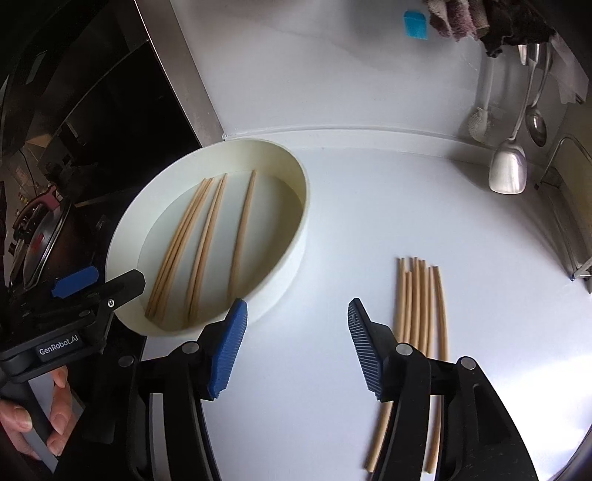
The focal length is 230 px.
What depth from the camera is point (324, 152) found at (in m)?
0.375

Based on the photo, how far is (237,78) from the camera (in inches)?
11.50

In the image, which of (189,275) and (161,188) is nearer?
(189,275)

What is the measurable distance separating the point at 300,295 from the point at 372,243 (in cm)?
10.6

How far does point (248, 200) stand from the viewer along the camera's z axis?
302mm

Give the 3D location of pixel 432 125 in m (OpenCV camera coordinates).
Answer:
(0.233, -0.219, 0.298)

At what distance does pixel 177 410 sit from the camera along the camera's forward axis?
0.047 meters

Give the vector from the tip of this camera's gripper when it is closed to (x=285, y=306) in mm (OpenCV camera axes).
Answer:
(-14, 23, 116)

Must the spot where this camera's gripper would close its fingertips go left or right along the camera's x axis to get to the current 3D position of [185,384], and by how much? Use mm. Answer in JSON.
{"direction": "left", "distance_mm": 37}

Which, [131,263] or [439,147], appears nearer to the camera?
[131,263]

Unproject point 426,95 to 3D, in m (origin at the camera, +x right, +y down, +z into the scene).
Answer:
(0.205, -0.250, 0.254)

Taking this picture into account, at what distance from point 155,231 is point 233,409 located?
28.5 centimetres

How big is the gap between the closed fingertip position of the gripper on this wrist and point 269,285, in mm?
56

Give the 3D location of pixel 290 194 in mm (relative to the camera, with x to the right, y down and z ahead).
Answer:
(-10, -77, 296)

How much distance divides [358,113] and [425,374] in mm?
383

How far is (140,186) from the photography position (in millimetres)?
442

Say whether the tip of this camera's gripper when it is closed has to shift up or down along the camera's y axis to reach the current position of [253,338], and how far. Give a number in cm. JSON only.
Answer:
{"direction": "down", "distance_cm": 5.7}

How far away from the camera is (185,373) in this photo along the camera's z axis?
0.063 metres

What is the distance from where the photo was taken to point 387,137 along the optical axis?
334 mm

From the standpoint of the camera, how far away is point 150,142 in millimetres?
327

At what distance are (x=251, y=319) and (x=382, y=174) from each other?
0.282 m

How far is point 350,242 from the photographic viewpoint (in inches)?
10.74

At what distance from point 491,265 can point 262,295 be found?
11.21 inches

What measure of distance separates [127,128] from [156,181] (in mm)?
154

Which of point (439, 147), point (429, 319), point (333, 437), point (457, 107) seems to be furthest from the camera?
point (439, 147)

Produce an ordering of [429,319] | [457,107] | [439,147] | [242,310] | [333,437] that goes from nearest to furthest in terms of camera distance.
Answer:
[242,310]
[333,437]
[429,319]
[457,107]
[439,147]
